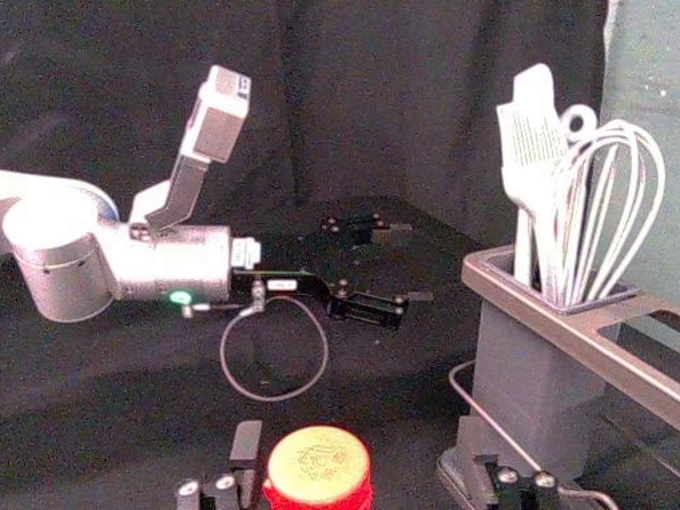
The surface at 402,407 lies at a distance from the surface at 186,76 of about 0.53 metres.
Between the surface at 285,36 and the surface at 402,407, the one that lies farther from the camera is the surface at 285,36.
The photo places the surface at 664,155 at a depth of 0.77 metres.
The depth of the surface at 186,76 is 0.70 metres.
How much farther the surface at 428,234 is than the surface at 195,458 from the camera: 0.40 metres.
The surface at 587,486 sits 0.36 metres from the camera.
